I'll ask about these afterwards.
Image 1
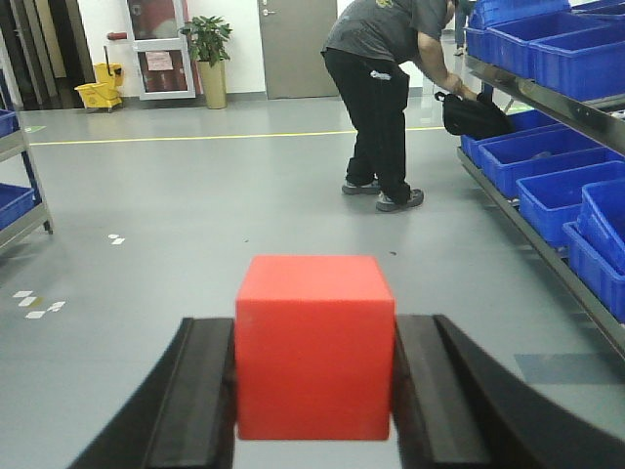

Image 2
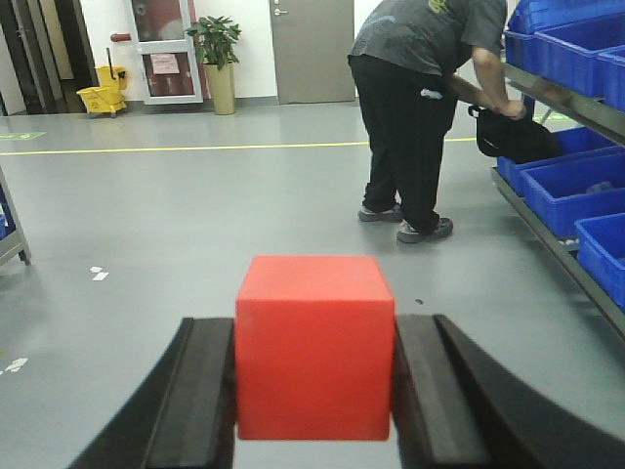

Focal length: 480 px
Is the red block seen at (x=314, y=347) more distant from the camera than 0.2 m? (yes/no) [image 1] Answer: no
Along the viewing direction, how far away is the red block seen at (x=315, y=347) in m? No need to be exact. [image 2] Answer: Estimated at 0.1 m.
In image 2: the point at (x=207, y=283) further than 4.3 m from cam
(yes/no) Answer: no
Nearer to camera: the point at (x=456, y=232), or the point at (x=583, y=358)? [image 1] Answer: The point at (x=583, y=358), by the look of it.
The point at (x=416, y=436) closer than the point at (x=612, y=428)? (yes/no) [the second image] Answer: yes
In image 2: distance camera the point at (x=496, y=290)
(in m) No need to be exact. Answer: That's 1.8 m.
